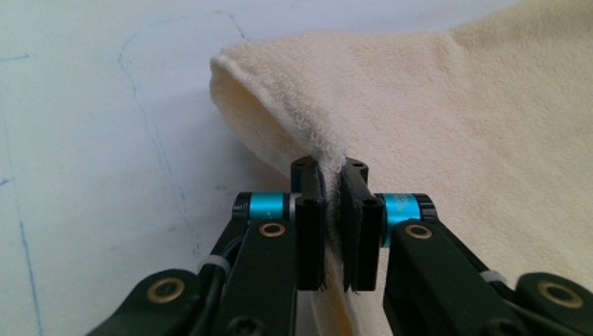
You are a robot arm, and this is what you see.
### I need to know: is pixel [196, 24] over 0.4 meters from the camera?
No

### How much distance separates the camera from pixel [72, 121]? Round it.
13 centimeters

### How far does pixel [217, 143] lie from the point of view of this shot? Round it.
14 centimeters

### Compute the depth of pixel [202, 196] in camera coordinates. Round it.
13 centimeters

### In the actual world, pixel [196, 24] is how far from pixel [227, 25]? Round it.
2 centimeters

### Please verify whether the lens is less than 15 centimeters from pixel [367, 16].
No

